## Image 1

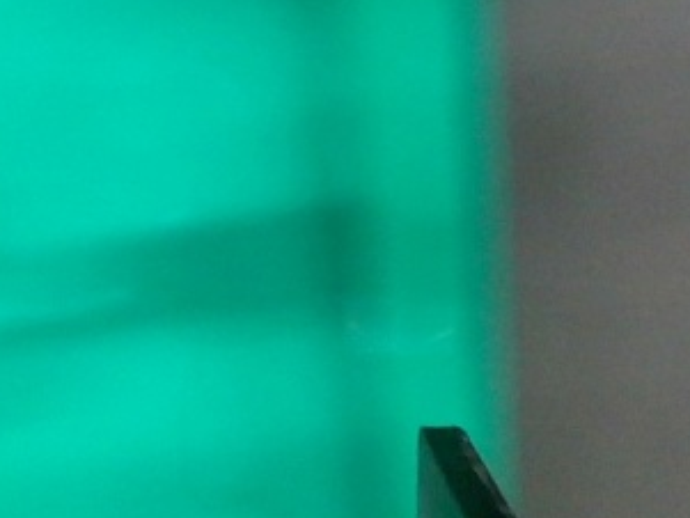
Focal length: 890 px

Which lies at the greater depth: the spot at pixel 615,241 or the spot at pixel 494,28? the spot at pixel 615,241
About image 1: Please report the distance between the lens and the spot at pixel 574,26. approx. 22 centimetres
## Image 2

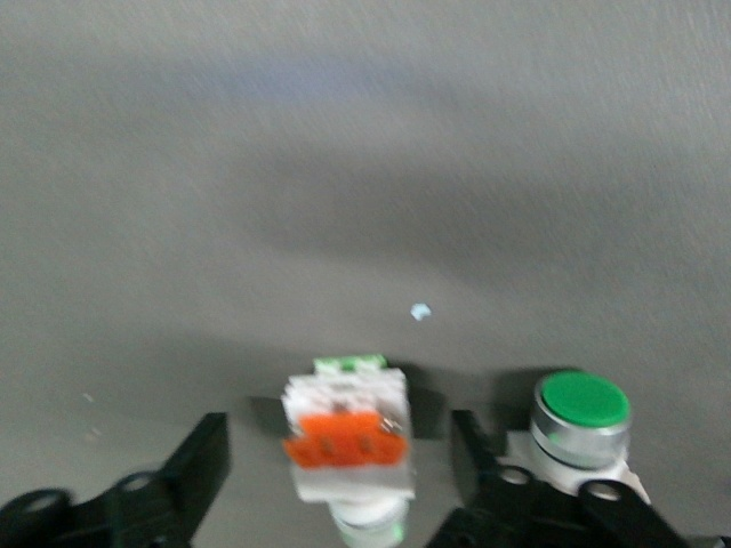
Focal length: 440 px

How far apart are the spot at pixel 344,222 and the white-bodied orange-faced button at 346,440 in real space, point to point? approx. 6 centimetres
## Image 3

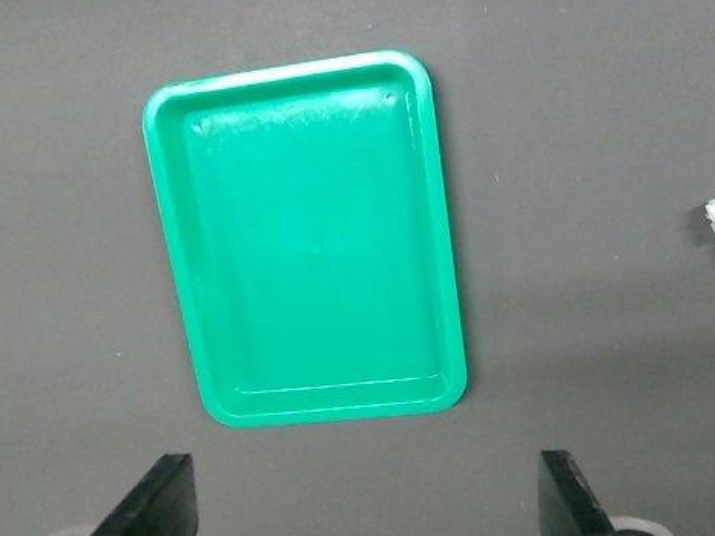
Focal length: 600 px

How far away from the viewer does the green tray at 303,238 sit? approx. 58 centimetres
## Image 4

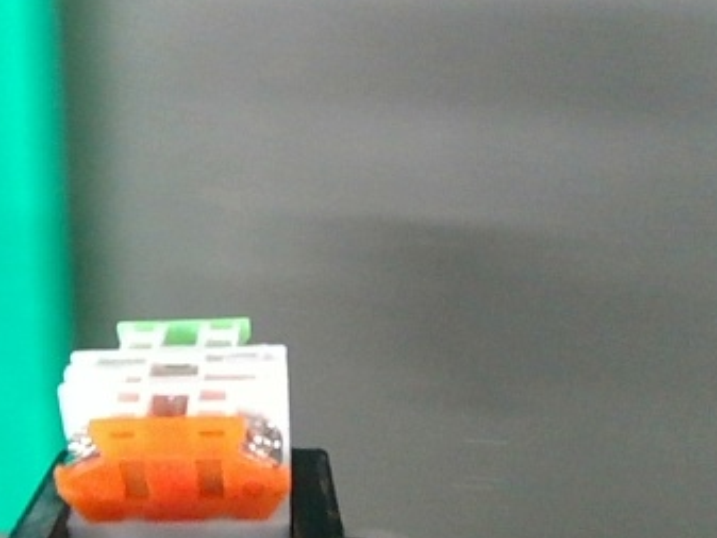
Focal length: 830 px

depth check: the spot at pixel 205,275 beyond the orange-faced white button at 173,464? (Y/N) Y
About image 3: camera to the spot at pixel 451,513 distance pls approx. 61 centimetres
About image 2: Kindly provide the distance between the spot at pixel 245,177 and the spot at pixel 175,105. approx. 3 centimetres
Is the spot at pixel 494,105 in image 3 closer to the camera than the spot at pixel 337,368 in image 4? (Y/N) N
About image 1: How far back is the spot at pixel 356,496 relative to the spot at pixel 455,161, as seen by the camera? approx. 8 centimetres
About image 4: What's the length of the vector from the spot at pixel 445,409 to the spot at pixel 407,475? approx. 3 centimetres
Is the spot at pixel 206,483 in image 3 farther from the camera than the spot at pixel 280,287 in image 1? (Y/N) Y
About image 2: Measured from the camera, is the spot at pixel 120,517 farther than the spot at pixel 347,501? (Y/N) N
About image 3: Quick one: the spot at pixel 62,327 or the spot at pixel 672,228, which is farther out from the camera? the spot at pixel 62,327
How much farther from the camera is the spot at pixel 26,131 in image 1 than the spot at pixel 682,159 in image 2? 10 centimetres
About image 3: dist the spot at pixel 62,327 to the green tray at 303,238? approx. 28 centimetres
